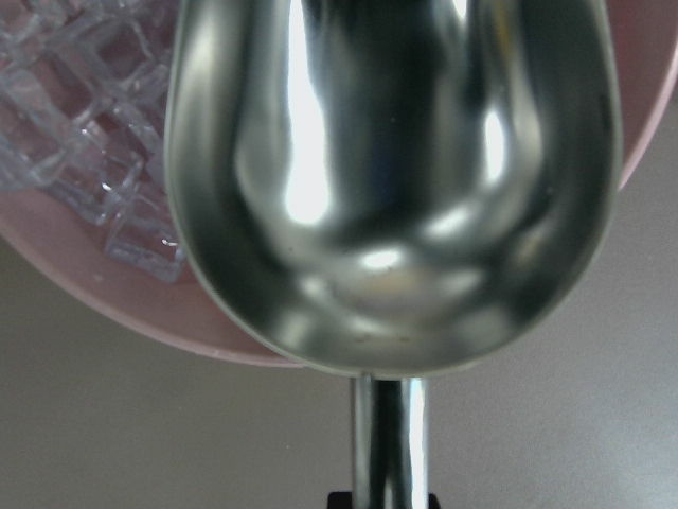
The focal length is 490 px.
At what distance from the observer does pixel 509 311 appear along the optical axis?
12.0cm

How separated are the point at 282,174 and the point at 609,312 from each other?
0.733 feet

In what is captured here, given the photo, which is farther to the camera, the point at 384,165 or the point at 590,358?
the point at 590,358

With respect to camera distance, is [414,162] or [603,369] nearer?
[414,162]

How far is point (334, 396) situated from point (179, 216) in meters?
0.185

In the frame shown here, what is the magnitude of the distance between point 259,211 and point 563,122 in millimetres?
75

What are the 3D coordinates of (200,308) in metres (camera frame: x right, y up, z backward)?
(-0.045, -0.018, -0.160)

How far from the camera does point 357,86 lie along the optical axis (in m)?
0.116

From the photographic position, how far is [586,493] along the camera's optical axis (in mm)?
308

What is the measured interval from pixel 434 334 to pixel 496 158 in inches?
1.74

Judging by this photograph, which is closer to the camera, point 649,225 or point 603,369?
point 649,225

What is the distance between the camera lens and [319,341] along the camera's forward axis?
4.44 inches

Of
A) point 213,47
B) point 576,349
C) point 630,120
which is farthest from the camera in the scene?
point 576,349

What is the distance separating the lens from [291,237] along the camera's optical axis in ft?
0.379

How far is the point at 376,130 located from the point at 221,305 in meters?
0.055

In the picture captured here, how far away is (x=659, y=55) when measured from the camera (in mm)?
133

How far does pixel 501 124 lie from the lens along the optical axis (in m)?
0.116

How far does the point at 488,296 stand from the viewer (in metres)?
0.119

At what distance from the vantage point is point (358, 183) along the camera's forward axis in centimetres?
11.6

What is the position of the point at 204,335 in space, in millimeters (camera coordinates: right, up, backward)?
(-42, -25, -151)

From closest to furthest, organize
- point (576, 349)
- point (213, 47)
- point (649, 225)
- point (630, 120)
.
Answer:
point (213, 47) → point (630, 120) → point (649, 225) → point (576, 349)

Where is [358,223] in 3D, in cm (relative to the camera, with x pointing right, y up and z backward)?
(0.4, 0.7, -11.6)

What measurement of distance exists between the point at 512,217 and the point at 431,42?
46 mm
